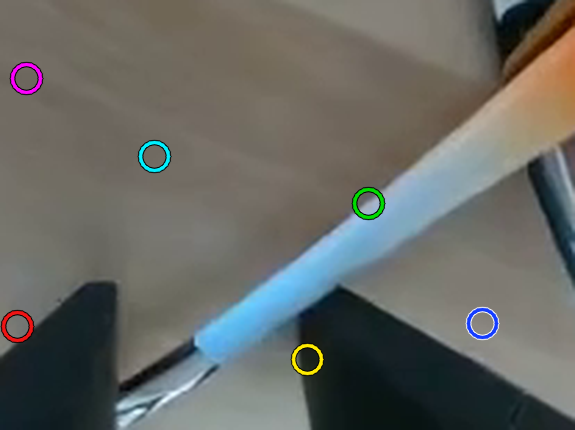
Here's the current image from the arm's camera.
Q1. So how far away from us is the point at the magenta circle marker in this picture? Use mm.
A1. 85 millimeters, roughly.

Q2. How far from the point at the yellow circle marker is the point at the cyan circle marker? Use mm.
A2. 30 millimeters

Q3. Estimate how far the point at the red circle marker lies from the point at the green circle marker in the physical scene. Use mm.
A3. It's about 41 millimeters.

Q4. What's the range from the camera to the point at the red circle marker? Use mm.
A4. Somewhere near 100 millimeters.

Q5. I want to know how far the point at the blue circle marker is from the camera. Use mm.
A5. 105 millimeters or so.

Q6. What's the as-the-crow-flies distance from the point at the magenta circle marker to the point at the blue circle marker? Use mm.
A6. Just about 56 millimeters.

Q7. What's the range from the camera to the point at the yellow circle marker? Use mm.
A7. 105 millimeters, roughly.

